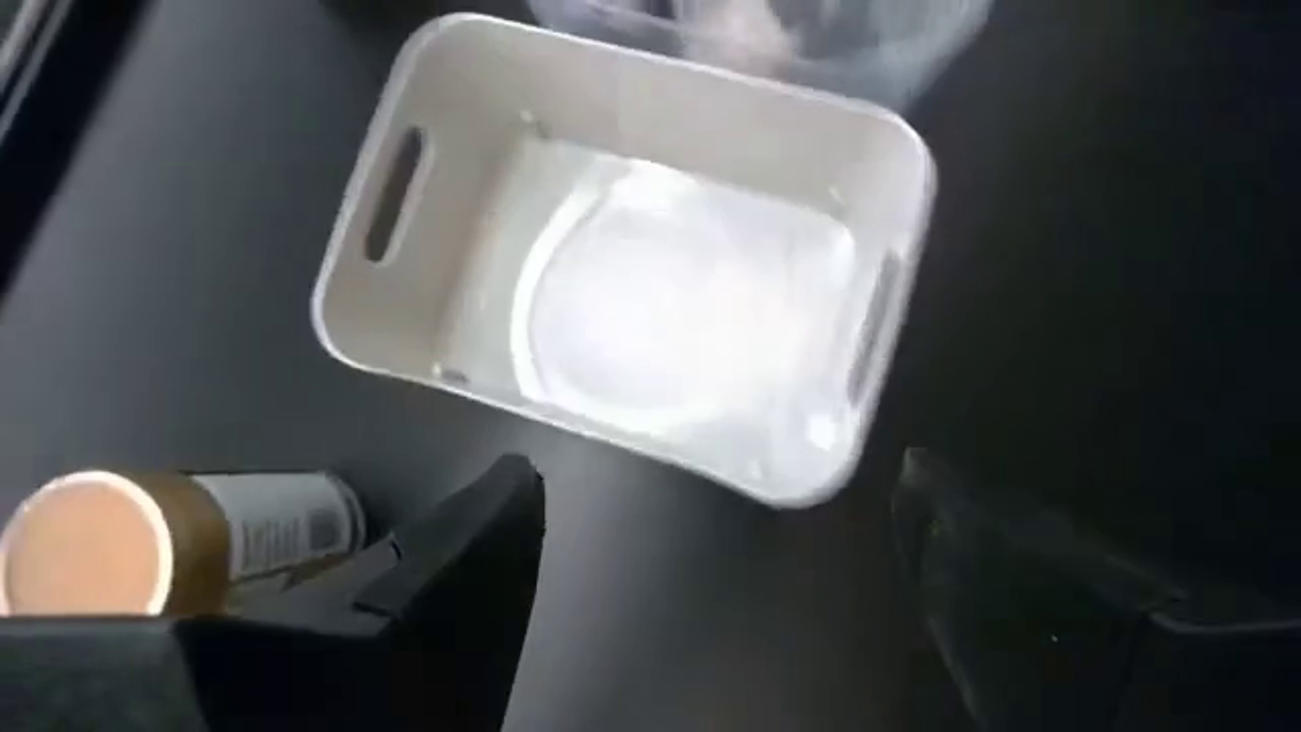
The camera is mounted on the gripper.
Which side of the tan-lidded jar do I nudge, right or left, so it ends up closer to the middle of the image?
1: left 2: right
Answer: 1
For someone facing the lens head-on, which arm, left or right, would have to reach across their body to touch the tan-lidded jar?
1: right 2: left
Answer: 2
